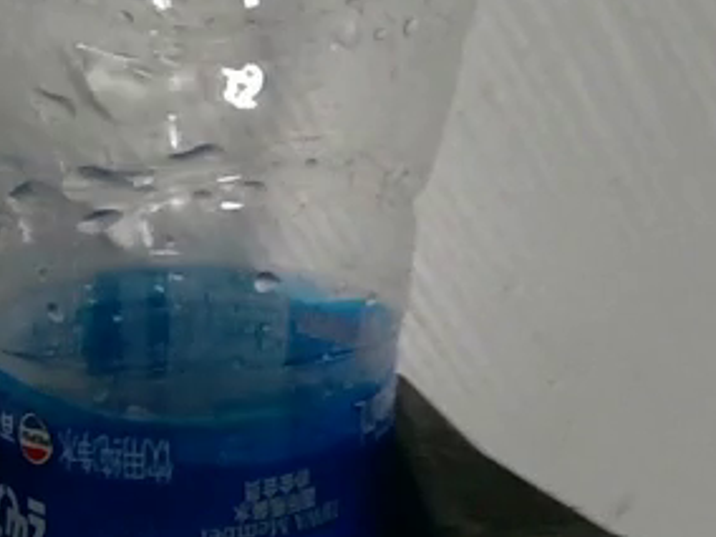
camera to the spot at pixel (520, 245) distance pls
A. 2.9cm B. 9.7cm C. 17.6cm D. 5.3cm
C
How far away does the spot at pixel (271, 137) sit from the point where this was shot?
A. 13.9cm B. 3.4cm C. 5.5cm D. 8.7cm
A
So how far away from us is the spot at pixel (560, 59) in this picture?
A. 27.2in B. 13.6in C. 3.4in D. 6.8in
D
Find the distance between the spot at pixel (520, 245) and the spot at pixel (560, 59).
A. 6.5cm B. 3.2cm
B
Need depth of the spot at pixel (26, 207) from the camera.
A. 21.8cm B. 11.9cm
B
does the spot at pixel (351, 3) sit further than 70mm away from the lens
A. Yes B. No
A
